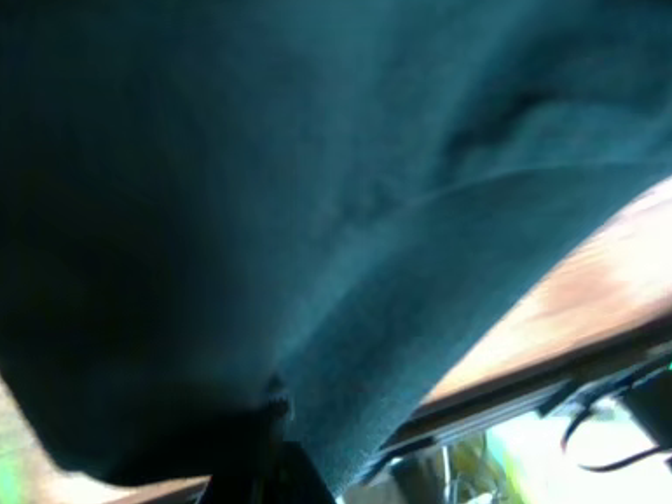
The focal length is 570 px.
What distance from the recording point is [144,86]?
0.102 metres

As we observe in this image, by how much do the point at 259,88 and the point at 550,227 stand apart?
0.140 meters

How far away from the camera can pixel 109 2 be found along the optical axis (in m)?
0.087

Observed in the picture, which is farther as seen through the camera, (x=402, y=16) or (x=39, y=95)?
(x=402, y=16)

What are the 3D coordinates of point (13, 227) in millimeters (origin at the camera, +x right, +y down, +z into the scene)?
(-66, -5, 109)

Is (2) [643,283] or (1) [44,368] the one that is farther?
(2) [643,283]

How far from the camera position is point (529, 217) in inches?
8.30

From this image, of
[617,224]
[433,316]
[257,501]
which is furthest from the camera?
[617,224]

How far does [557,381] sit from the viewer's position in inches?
17.74

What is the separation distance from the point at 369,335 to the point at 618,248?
19.2cm

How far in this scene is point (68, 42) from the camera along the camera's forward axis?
0.088 m

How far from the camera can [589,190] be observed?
0.226 meters

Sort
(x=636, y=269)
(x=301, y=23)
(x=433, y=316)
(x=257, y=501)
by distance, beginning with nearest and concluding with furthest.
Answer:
(x=257, y=501) → (x=301, y=23) → (x=433, y=316) → (x=636, y=269)

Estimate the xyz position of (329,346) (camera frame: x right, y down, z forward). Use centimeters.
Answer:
(-0.3, 2.8, 17.2)

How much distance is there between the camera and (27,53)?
0.086 metres

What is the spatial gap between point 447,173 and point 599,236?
0.135 m

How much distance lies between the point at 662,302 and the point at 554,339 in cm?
11.6

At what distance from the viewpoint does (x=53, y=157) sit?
0.335 feet

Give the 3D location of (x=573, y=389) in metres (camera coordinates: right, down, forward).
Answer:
(0.182, 0.107, 0.460)

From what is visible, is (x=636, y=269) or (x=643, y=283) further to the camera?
(x=643, y=283)

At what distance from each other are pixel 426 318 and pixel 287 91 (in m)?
0.098

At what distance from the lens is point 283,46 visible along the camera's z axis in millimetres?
114

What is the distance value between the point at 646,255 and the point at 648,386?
18.1 centimetres
